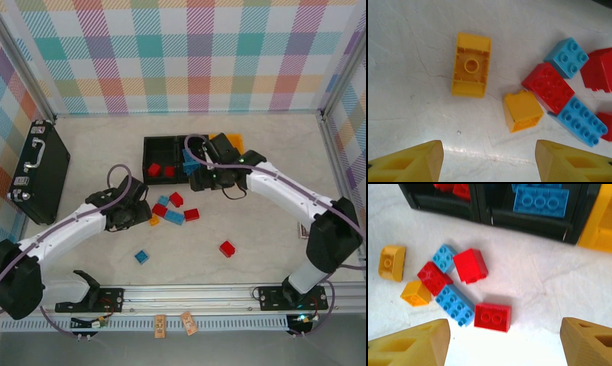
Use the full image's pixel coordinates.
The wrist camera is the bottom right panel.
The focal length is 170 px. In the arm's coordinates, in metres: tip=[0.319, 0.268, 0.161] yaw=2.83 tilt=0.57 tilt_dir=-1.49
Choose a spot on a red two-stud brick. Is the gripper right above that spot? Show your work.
Red two-stud brick: pixel (492, 317)
Going straight down, the gripper lands at: (529, 296)
Error right in the image ≈ -0.048 m
Error up in the image ≈ -0.027 m
Image right, in the arm's axes = (cos(yaw), sin(yaw)) = (cos(2.83), sin(2.83)) = (-0.952, 0.307)
Image up, in the arm's axes = (-sin(yaw), cos(yaw)) = (-0.307, -0.952)
Move = error right × image right + error up × image up = -0.048 × (-0.952, 0.307) + (-0.027) × (-0.307, -0.952) = (0.054, 0.011) m
New position = tip + move = (0.319, 0.268) + (0.054, 0.011) = (0.373, 0.279) m
Distance to move = √(0.054² + 0.011²) = 0.055 m
Lined up (within 0.02 m)? 0.055 ≥ 0.02, so no
